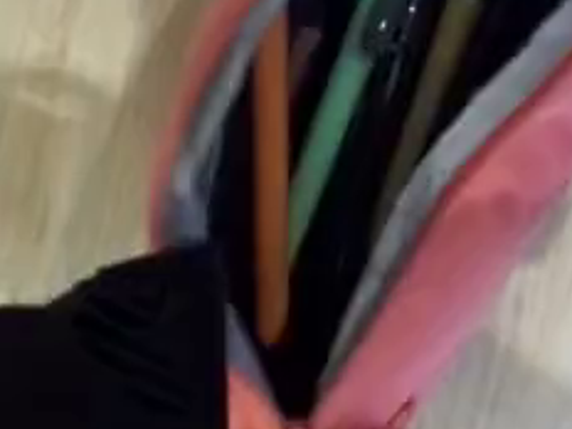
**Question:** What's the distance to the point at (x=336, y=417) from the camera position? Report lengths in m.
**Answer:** Measured from the camera, the point at (x=336, y=417) is 0.244 m away.

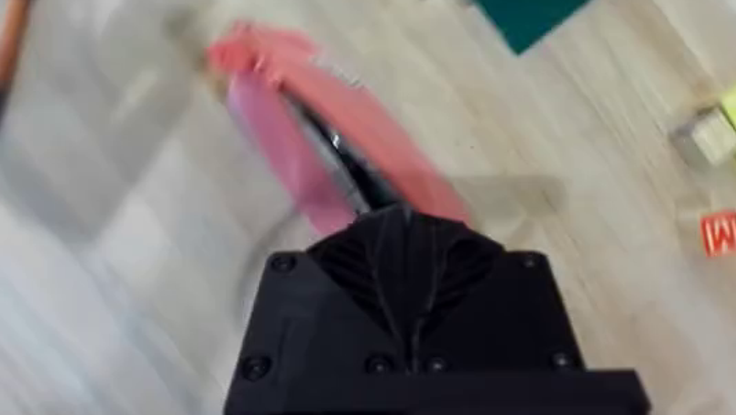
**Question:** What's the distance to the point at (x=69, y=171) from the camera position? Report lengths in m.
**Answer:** Measured from the camera, the point at (x=69, y=171) is 0.385 m away.

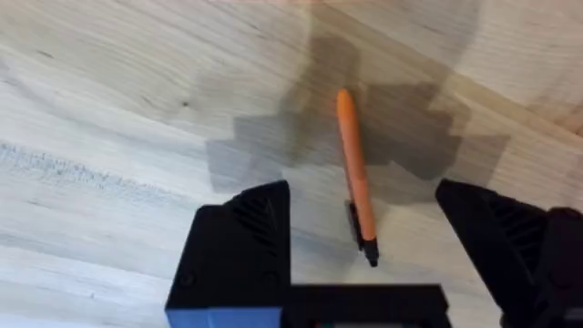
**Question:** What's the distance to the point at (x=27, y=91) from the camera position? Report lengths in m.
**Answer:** Measured from the camera, the point at (x=27, y=91) is 0.171 m away.

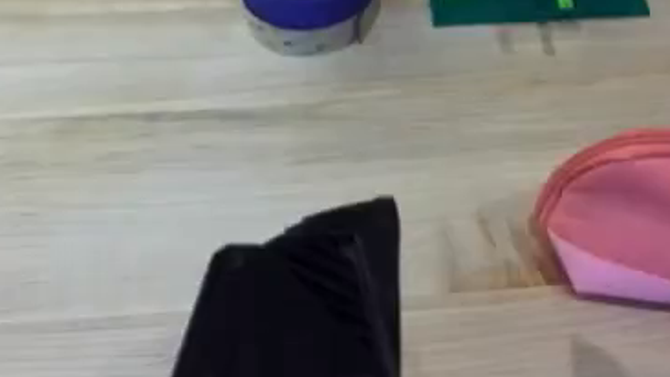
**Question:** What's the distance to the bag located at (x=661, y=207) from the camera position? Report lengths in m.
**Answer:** Measured from the camera, the bag located at (x=661, y=207) is 0.330 m away.

